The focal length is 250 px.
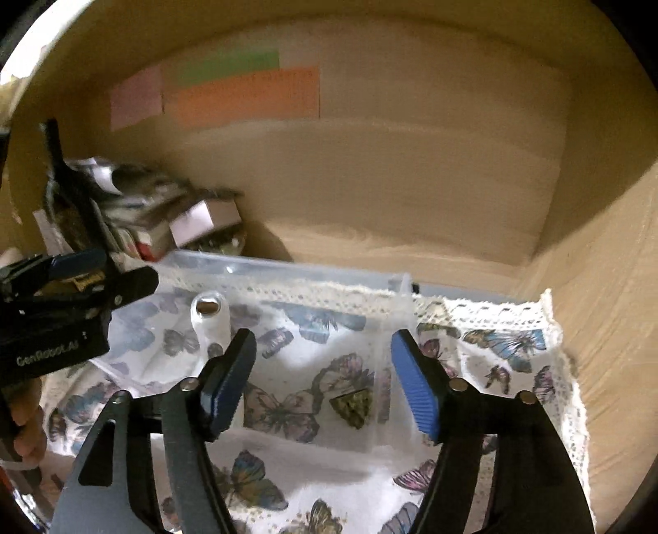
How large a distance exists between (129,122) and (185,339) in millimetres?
367

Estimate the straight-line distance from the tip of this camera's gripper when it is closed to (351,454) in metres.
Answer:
0.109

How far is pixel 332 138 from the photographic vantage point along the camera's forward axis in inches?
10.29

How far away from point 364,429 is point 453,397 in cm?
13.8

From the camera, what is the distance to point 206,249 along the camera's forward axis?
11.88 inches

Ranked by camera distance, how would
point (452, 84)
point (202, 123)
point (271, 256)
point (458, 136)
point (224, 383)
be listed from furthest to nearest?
point (271, 256) > point (202, 123) > point (458, 136) > point (452, 84) > point (224, 383)

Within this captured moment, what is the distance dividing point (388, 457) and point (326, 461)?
0.157 ft

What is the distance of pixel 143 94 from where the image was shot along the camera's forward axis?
24.2 cm

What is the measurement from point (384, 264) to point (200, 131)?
12.48 inches

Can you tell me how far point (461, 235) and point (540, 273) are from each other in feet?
0.429

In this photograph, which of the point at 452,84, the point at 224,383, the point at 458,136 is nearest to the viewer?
the point at 224,383

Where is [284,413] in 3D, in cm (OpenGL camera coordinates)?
(-3.2, -11.7, -18.7)

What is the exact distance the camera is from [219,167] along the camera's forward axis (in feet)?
1.009

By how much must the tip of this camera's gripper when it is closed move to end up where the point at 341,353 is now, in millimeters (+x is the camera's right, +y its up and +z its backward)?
(17, -42, -110)

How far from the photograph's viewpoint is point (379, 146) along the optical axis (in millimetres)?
256

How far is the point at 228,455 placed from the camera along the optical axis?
152 millimetres

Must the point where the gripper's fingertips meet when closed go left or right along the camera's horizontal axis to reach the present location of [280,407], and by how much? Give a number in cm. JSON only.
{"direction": "left", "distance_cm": 3.7}

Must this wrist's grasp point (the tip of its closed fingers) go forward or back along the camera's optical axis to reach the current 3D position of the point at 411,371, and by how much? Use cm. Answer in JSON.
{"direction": "back", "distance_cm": 4.0}

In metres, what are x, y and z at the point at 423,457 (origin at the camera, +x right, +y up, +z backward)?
(0.079, -0.146, -0.150)

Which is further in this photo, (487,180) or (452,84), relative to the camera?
(487,180)

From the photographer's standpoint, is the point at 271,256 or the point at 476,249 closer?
the point at 476,249

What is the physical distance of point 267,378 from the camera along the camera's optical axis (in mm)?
213

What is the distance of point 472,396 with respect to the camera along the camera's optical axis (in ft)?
0.219

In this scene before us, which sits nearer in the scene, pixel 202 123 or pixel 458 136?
pixel 458 136

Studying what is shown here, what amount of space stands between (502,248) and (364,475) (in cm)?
31.7

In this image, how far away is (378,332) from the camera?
261mm

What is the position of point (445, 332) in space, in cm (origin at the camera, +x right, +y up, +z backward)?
(13.4, -6.5, -25.0)
